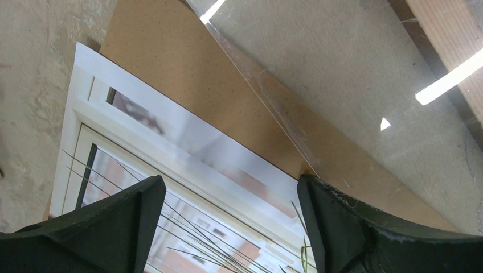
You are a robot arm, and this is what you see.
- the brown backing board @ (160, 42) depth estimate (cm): 14
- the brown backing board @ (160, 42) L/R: left
